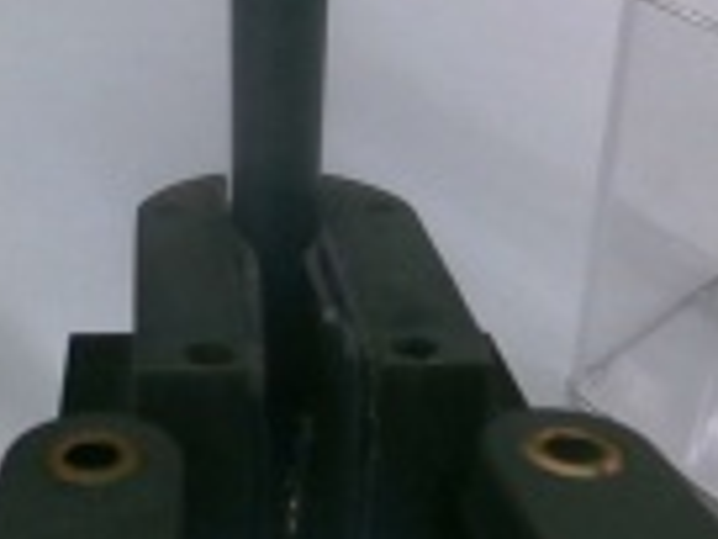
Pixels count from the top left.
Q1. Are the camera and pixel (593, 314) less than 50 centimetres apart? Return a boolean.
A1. True

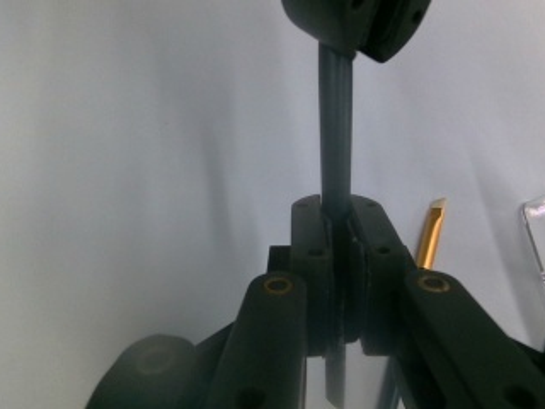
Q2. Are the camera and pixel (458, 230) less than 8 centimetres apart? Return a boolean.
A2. False

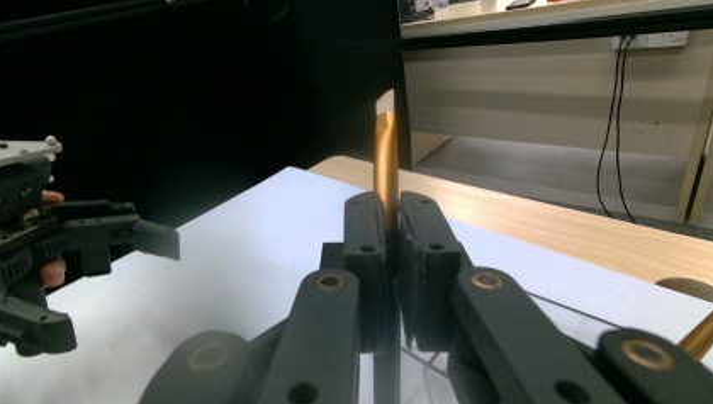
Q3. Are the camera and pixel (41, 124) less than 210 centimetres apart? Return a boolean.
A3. True

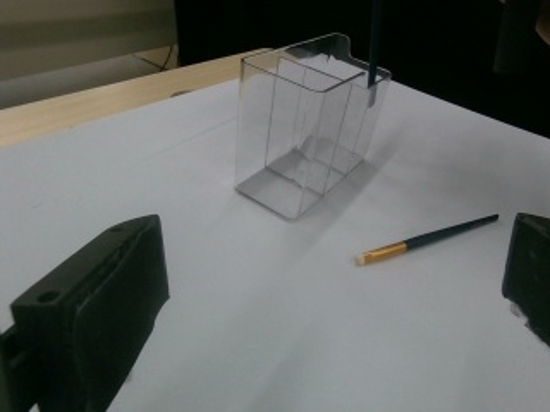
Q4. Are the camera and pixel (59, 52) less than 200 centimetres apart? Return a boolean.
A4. True

